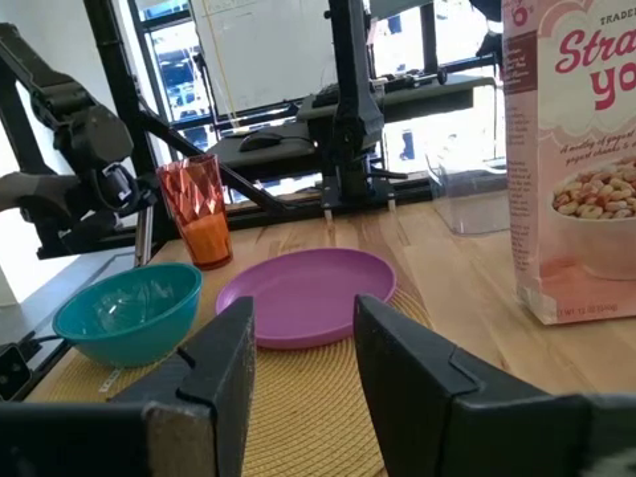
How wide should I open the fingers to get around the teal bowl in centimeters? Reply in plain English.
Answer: I'd estimate 12.2 centimetres.
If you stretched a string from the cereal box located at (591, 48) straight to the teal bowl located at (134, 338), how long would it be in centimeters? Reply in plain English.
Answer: approx 41.0 centimetres
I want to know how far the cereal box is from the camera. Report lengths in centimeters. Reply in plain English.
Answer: About 28.4 centimetres from the camera.
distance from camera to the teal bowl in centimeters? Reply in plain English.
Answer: 38.5 centimetres, roughly.
